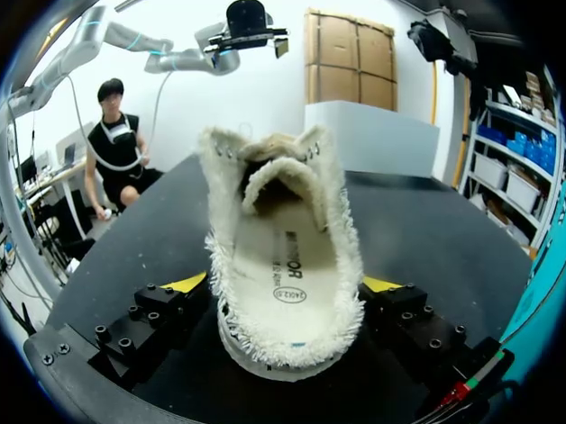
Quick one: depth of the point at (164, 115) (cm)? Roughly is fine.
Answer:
About 129 cm.
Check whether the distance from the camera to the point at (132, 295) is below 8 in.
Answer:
Yes.
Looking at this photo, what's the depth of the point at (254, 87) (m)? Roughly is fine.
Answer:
The depth is 1.27 m.
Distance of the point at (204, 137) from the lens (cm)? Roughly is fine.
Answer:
Close to 10 cm.
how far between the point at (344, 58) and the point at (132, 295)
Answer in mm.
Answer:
They're about 1702 mm apart.
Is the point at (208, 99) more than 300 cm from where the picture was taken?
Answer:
No.
